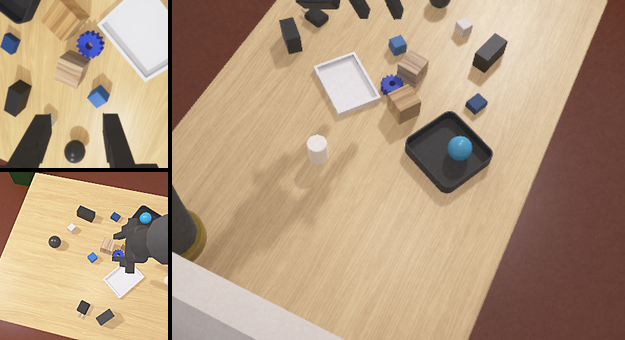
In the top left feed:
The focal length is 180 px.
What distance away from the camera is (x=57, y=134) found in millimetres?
401

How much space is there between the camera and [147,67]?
10.32 inches

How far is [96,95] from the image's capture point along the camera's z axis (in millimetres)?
290

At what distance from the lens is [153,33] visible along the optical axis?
0.238 m

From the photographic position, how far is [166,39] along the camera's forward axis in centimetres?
23.6

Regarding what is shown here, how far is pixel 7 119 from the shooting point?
43.4 cm

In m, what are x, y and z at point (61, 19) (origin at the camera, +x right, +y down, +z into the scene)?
(-0.030, -0.084, 0.232)

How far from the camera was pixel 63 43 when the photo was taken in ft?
0.963

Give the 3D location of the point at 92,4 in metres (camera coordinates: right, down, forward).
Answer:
(0.012, -0.113, 0.249)

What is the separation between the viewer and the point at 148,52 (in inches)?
9.88

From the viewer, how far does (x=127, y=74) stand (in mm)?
281
